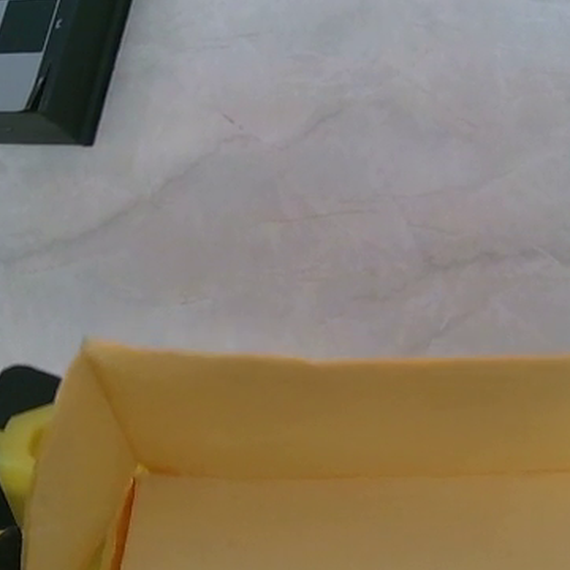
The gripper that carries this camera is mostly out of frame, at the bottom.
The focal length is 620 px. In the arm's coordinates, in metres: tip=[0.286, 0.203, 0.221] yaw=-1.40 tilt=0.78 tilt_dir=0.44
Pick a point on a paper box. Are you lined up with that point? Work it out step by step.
Paper box: pixel (350, 529)
Spot straight below the gripper: (345, 555)
Error right in the picture: about 0.000 m
Error up in the picture: about 0.004 m
Picture right, in the arm's axes = (cos(yaw), sin(yaw)) = (cos(-1.40), sin(-1.40)) = (0.170, -0.985)
Picture up, in the arm's axes = (-sin(yaw), cos(yaw)) = (0.985, 0.170)
Move = error right * picture right + error up * picture up = 0.000 * (0.170, -0.985) + 0.004 * (0.985, 0.170) = (0.004, 0.001) m
Target = tip + move = (0.286, 0.203) + (0.004, 0.001) = (0.290, 0.204) m
Distance to move = sqrt(0.004^2 + 0.001^2) = 0.004 m
Lined up (within 0.02 m)? 0.004 < 0.02, so yes
